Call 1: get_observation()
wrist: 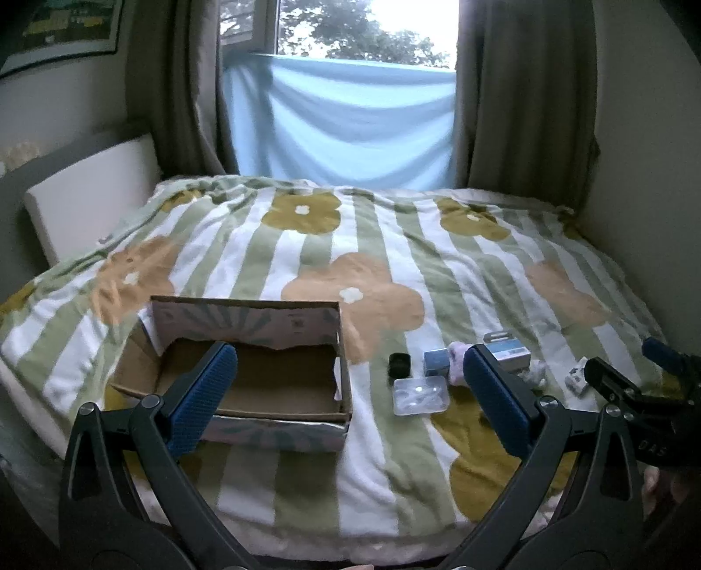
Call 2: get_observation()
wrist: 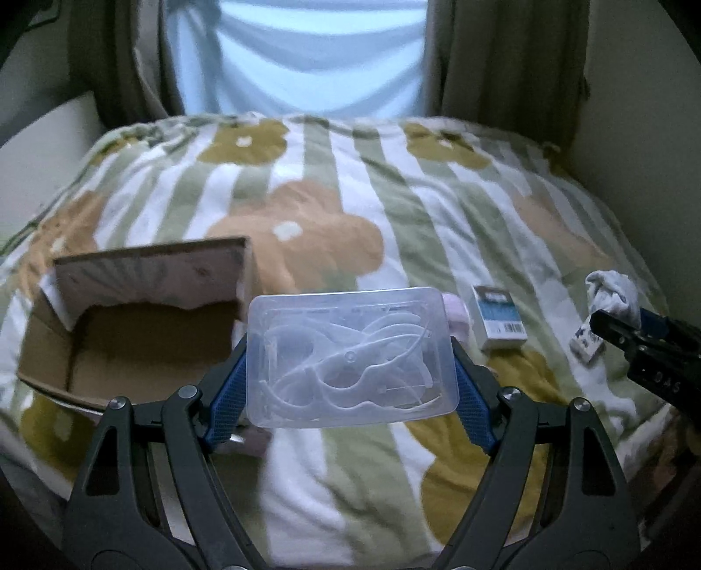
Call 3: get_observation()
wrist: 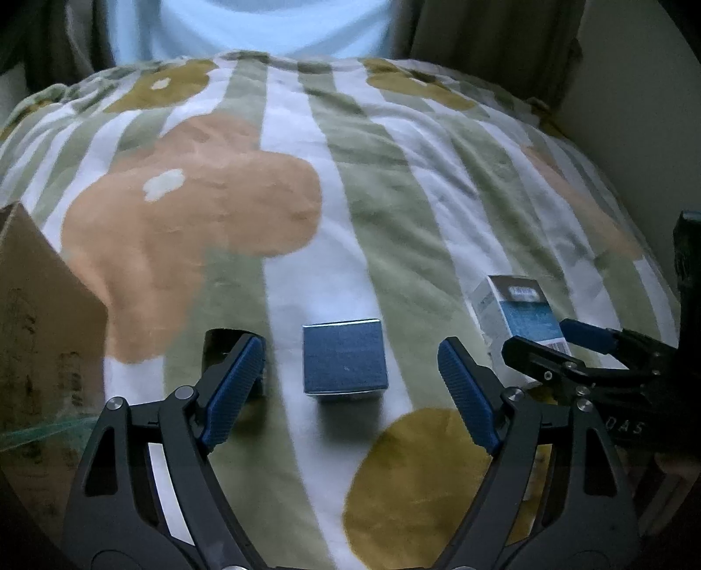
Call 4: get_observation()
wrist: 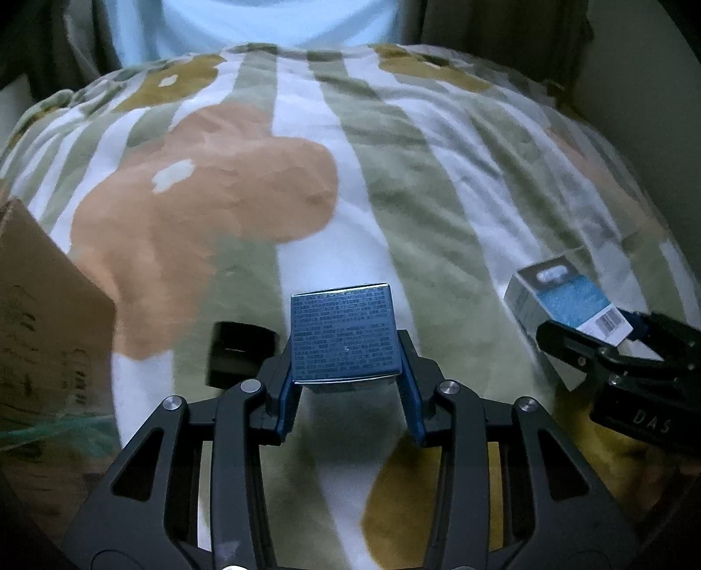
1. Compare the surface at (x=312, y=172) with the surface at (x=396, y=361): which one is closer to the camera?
Of the surface at (x=312, y=172) and the surface at (x=396, y=361), the shallower in depth is the surface at (x=396, y=361).
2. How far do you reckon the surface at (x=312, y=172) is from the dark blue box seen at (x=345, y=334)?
Between the surface at (x=312, y=172) and the dark blue box seen at (x=345, y=334), the distance is 15.4 cm.
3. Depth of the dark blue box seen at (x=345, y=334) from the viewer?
Looking through the camera, the dark blue box seen at (x=345, y=334) is about 9.2 cm away.
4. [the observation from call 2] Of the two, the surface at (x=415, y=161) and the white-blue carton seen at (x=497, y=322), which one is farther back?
Depth comparison of the surface at (x=415, y=161) and the white-blue carton seen at (x=497, y=322): the farther is the surface at (x=415, y=161).
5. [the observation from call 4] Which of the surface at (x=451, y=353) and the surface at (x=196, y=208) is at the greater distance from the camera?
For the surface at (x=451, y=353) versus the surface at (x=196, y=208), the deeper object is the surface at (x=196, y=208).
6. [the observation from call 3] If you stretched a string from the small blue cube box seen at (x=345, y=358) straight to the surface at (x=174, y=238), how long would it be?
The distance of the small blue cube box seen at (x=345, y=358) from the surface at (x=174, y=238) is about 15.5 cm.
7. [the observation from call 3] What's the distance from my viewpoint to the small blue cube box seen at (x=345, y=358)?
The camera's distance to the small blue cube box seen at (x=345, y=358) comes out to 12.3 cm.
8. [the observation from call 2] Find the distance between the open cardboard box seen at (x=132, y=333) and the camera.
The camera's distance to the open cardboard box seen at (x=132, y=333) comes out to 27.1 cm.
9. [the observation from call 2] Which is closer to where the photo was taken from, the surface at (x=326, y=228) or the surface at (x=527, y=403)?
Looking at the surface at (x=326, y=228) and the surface at (x=527, y=403), the camera sits closer to the surface at (x=527, y=403).
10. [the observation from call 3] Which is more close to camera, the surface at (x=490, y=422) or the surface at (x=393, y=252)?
When the surface at (x=490, y=422) and the surface at (x=393, y=252) are compared by distance to the camera, the closer is the surface at (x=490, y=422).
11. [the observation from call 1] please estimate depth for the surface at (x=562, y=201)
The surface at (x=562, y=201) is at a depth of 113.7 cm.
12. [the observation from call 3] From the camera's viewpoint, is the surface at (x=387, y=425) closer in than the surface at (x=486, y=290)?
Yep
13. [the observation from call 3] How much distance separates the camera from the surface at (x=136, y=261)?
From the look of it, the surface at (x=136, y=261) is 15.6 cm from the camera.
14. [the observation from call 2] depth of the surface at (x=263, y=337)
The surface at (x=263, y=337) has a depth from the camera of 10.4 cm.
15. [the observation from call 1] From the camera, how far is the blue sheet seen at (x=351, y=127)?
From the look of it, the blue sheet seen at (x=351, y=127) is 118.9 cm from the camera.
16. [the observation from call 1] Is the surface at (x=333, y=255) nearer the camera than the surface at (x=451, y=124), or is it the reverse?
Of the surface at (x=333, y=255) and the surface at (x=451, y=124), the one in front from the camera's view is the surface at (x=333, y=255).
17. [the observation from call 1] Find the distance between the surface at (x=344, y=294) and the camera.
The surface at (x=344, y=294) is at a depth of 56.4 cm.
